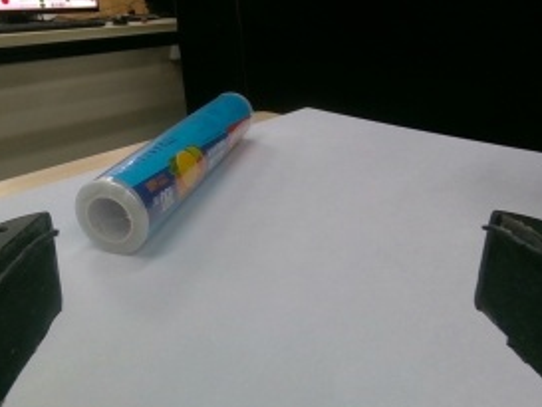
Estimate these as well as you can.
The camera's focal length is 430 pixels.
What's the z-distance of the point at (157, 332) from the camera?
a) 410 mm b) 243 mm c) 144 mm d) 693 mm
b
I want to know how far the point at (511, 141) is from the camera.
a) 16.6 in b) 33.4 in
b
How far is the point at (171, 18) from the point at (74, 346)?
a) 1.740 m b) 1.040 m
a
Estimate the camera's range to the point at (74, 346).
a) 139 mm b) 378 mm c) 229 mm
c
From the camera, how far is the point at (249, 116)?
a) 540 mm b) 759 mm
a
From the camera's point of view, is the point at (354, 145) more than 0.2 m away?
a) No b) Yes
b
